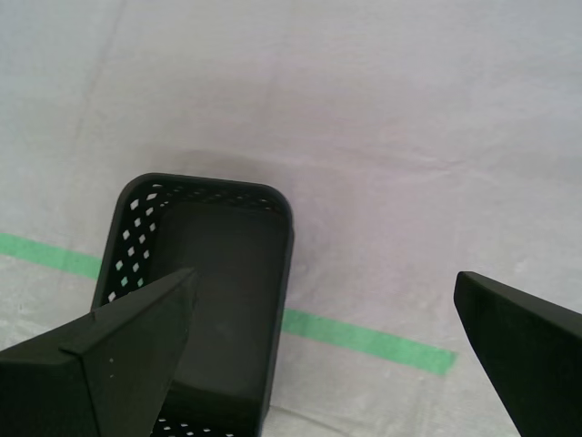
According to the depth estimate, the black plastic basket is 0.30 meters from the camera.
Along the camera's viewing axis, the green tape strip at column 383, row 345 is 0.28 meters out.
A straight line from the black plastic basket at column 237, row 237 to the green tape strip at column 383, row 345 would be 0.15 meters long.
